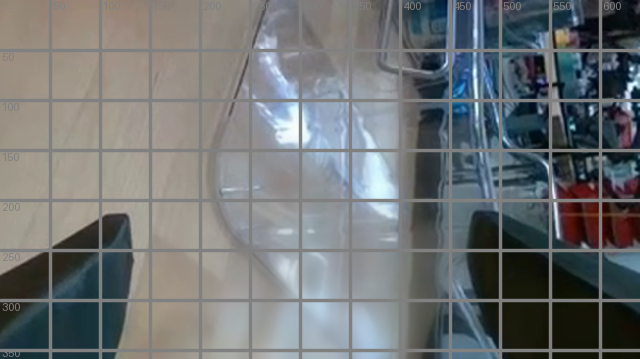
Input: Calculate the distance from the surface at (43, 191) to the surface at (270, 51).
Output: 0.160 m
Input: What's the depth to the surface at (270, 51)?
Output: 0.293 m
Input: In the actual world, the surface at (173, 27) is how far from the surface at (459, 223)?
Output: 0.336 m
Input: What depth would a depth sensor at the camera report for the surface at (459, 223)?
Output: 0.496 m
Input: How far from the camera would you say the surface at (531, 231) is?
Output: 0.100 m
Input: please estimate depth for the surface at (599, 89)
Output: 3.509 m
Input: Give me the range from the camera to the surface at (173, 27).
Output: 0.221 m
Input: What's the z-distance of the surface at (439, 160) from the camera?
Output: 0.520 m
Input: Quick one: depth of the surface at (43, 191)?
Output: 0.159 m
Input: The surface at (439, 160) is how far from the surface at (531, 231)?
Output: 0.426 m
